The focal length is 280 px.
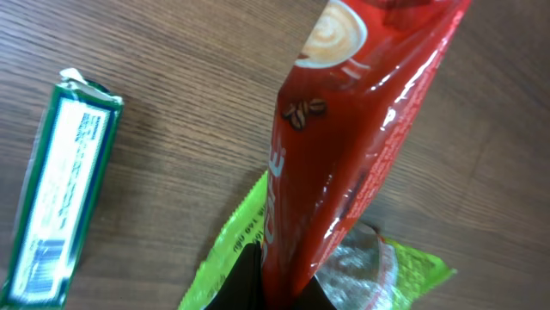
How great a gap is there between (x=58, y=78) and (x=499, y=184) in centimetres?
37.2

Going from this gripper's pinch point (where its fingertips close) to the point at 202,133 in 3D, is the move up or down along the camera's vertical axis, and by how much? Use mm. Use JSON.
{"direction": "up", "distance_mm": 47}

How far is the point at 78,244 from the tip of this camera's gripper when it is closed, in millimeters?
86

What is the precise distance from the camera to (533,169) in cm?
30.0

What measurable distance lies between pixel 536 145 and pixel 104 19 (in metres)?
0.403

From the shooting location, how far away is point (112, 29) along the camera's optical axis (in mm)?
138

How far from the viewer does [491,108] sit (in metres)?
0.259

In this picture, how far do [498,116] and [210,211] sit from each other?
0.279 m

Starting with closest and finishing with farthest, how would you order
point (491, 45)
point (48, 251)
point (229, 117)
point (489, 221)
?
point (48, 251)
point (229, 117)
point (491, 45)
point (489, 221)

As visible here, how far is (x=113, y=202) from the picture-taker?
0.150 meters

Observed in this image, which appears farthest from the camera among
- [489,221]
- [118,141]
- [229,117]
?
[489,221]

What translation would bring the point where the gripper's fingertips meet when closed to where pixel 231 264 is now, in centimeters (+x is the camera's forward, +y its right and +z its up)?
(6.5, -2.3, -2.9)

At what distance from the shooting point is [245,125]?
0.561 ft

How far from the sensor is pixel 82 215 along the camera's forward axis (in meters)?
0.117

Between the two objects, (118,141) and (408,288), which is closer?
(118,141)

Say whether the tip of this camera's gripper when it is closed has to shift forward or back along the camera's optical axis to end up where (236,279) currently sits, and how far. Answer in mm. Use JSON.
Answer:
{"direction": "back", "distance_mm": 27}

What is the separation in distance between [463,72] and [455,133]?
52 millimetres

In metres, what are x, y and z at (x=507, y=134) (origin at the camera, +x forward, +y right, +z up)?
(0.274, 0.233, 0.019)

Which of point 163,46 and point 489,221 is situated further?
point 489,221

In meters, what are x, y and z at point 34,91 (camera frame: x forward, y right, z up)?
(0.130, -0.112, 0.029)

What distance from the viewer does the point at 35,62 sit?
0.128m

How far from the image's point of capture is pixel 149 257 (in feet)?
0.530

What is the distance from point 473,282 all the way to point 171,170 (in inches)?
12.77

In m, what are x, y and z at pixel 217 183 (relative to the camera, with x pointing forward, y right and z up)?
(0.170, -0.033, -0.018)

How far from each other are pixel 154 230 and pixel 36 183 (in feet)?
0.214

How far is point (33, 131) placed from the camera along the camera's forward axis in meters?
0.132

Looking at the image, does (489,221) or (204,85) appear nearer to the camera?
(204,85)
